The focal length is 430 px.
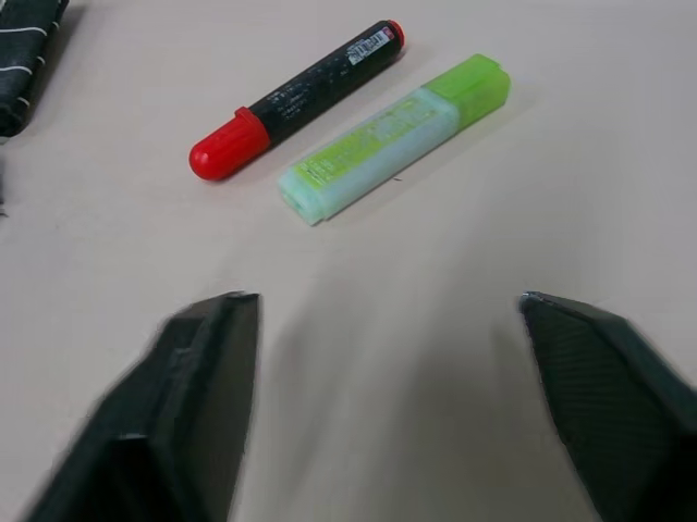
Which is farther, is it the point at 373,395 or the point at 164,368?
the point at 373,395

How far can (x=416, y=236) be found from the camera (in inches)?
6.00

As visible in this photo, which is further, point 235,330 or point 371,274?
point 371,274

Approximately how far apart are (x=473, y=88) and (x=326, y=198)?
0.08 meters

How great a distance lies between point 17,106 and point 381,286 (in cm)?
19.7

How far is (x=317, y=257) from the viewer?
0.15m

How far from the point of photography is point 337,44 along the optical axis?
0.721 ft

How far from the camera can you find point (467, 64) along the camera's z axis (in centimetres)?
17.8

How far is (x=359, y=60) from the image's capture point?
192mm

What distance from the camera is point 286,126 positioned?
0.593ft

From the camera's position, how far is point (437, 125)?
0.549ft

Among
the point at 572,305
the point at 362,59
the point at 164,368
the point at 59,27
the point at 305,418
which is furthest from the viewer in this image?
the point at 59,27

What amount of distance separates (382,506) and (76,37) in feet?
0.97

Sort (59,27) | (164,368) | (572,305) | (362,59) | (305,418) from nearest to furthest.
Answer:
(164,368) < (572,305) < (305,418) < (362,59) < (59,27)

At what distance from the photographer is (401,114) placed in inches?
6.59

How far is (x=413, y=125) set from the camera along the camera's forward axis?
0.17 m

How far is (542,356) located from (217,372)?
68 mm

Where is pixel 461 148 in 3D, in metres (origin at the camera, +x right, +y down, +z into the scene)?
(0.047, -0.045, 0.174)

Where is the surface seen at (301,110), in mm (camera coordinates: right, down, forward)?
(-18, -63, 182)

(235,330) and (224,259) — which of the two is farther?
(224,259)

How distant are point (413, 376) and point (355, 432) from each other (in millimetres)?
22

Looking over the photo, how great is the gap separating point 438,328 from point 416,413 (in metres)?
0.03

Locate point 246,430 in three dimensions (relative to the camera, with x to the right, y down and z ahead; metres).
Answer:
(-0.019, 0.033, 0.083)
